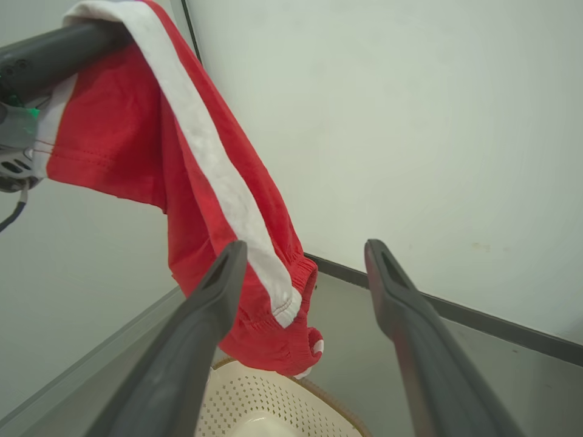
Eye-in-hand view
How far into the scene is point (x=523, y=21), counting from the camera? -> Depth: 348 millimeters.
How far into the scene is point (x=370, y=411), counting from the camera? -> Depth: 515 millimeters.
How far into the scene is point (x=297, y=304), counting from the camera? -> Depth: 177 millimeters.
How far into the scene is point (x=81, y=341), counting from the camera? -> Depth: 652 millimeters.
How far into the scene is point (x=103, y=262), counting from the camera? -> Depth: 656 millimeters.
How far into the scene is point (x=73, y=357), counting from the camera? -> Depth: 647 millimeters.
